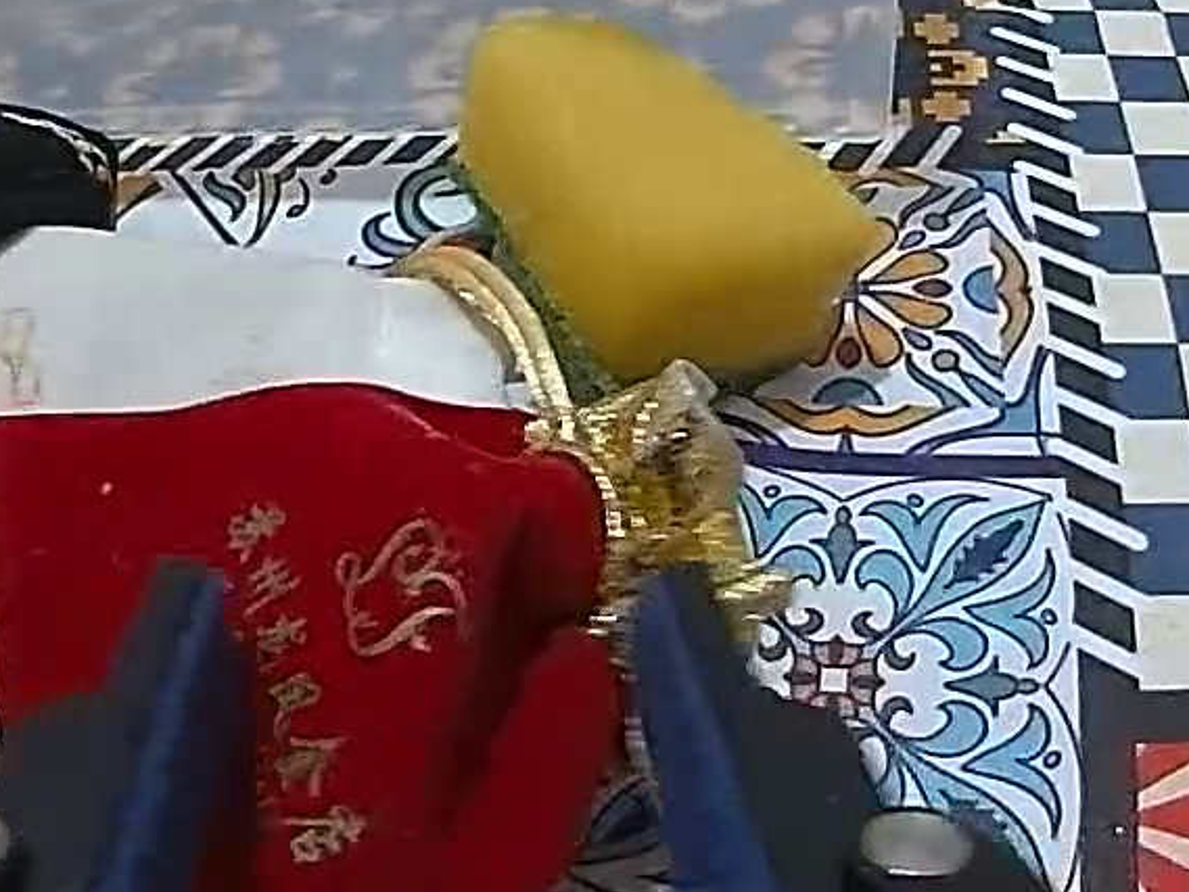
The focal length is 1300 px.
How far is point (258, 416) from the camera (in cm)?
13.1
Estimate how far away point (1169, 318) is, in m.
0.180
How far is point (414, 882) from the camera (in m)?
0.110
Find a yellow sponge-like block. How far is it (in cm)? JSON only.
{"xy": [648, 199], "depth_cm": 17.2}
